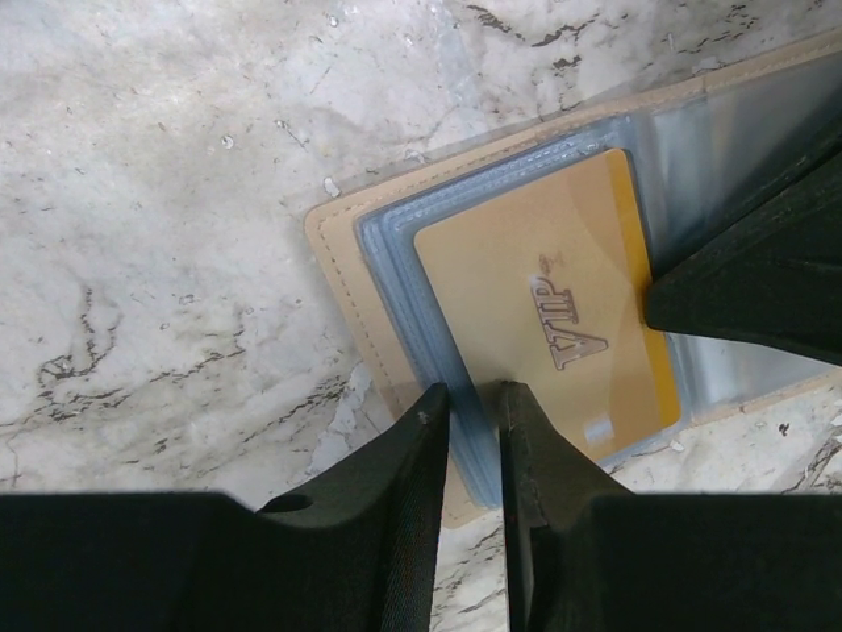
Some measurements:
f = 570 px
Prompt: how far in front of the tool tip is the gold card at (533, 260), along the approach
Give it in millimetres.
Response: 22

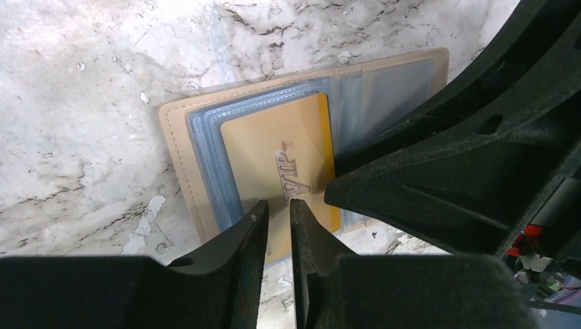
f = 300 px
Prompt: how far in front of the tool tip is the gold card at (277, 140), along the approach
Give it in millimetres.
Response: 21

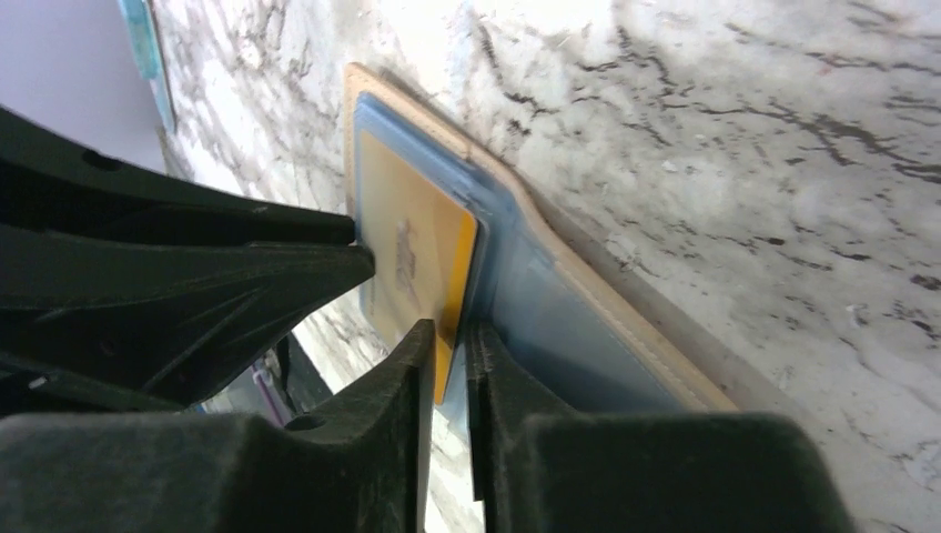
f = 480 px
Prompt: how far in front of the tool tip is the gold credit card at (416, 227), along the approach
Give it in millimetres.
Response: 23

